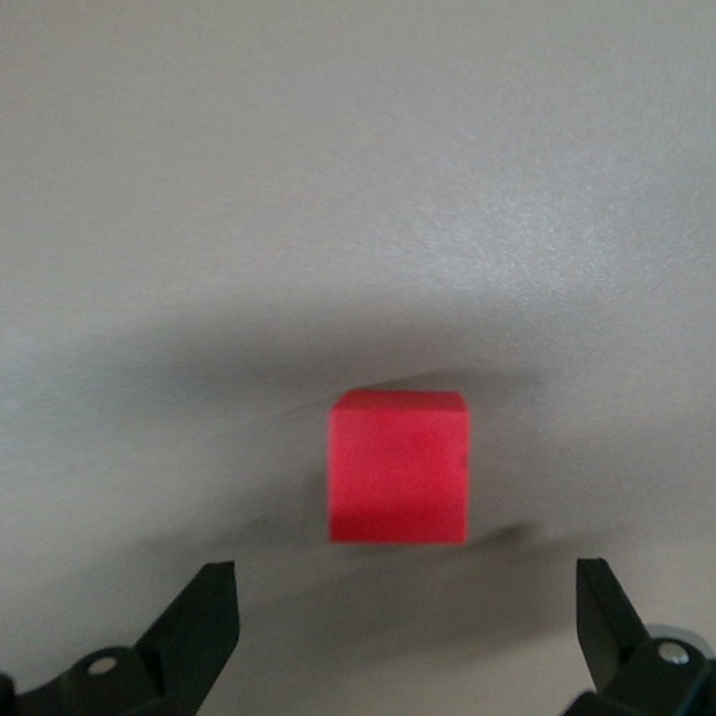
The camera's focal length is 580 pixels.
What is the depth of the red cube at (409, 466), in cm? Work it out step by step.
Physical size: about 3.6 cm
Edge pixels: (326, 465), (468, 467)
Apparent size = sqrt((468 - 326)^2 + (467 - 465)^2) = 142 px
Depth = focal length * physical size / apparent size = 580 * 3.6 / 142 = 14.7 cm
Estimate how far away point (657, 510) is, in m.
0.184
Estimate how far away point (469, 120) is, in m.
0.173
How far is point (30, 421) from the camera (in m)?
0.174
